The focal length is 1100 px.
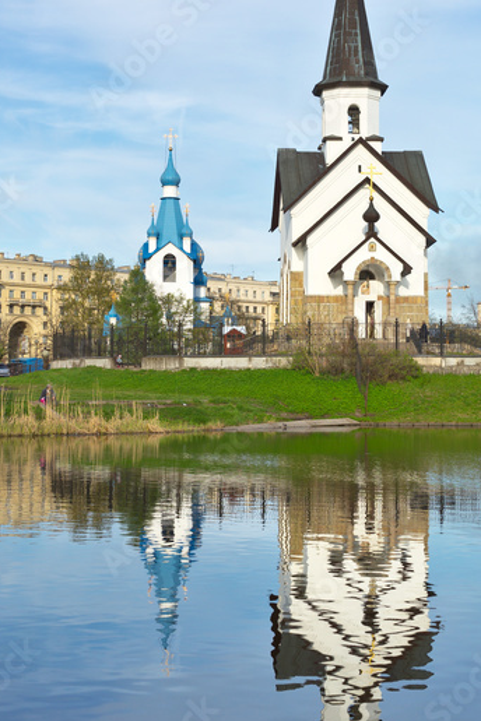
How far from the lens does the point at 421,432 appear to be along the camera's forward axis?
3666cm

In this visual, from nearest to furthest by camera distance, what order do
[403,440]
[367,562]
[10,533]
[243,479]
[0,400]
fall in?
[367,562] < [10,533] < [243,479] < [403,440] < [0,400]

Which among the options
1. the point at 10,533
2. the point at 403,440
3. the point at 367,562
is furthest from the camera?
the point at 403,440

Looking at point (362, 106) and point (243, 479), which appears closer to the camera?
point (243, 479)

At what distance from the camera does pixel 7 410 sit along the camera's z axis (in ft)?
125

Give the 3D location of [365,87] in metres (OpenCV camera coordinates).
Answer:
(6.56, -14.33, 57.00)

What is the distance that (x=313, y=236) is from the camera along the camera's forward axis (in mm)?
54604

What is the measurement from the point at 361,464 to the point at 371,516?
818 cm

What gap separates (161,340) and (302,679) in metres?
42.1

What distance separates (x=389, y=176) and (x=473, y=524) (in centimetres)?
4133

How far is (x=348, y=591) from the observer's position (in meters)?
11.5

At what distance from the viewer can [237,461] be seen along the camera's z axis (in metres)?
26.0

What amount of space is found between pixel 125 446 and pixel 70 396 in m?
10.8

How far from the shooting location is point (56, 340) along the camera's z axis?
61034 mm

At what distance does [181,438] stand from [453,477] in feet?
43.3

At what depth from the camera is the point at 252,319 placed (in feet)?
251

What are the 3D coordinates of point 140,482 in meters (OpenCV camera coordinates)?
(-1.99, 2.42, 21.91)

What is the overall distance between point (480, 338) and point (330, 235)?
10276 millimetres

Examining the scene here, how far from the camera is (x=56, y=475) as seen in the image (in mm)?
23703

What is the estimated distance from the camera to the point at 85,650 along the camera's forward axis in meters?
9.43

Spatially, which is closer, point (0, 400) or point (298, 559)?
point (298, 559)

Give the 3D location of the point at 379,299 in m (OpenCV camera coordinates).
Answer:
(6.95, -3.05, 54.71)
